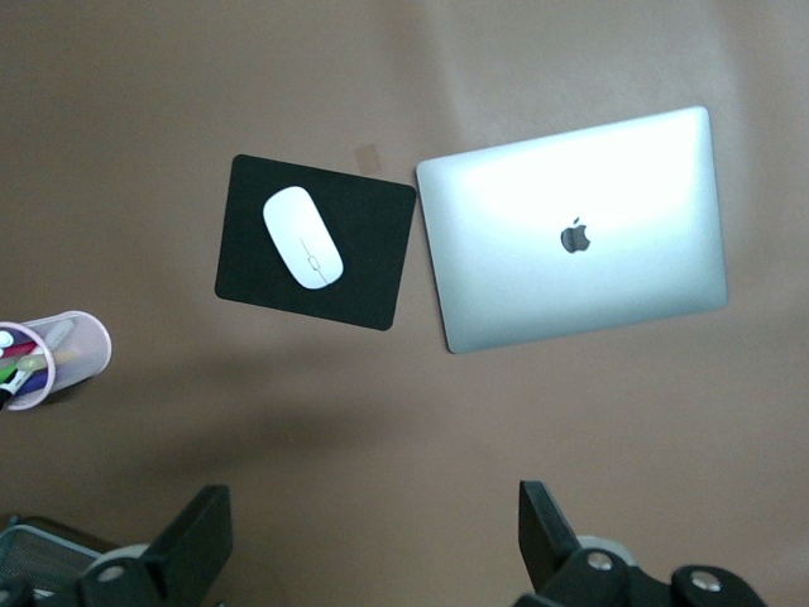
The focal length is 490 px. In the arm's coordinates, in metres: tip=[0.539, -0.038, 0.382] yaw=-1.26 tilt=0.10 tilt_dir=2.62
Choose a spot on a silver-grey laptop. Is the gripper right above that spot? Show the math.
Silver-grey laptop: at (583, 230)
Going straight down, the gripper lands at: (424, 311)
Gap right in the picture ≈ 0.168 m
Gap up in the picture ≈ 0.086 m
Picture right, in the arm's axes = (cos(yaw), sin(yaw)) = (cos(-1.26), sin(-1.26)) = (0.306, -0.952)
Picture up, in the arm's axes = (-sin(yaw), cos(yaw)) = (0.952, 0.306)
Move = gap right * picture right + gap up * picture up = 0.168 * (0.306, -0.952) + 0.086 * (0.952, 0.306) = (0.133, -0.134) m
Goal = tip + move = (0.539, -0.038) + (0.133, -0.134) = (0.672, -0.172) m
Distance to move = sqrt(0.133^2 + (-0.134)^2) = 0.189 m
Lined up (within 0.02 m)? 0.189 >= 0.02, so no
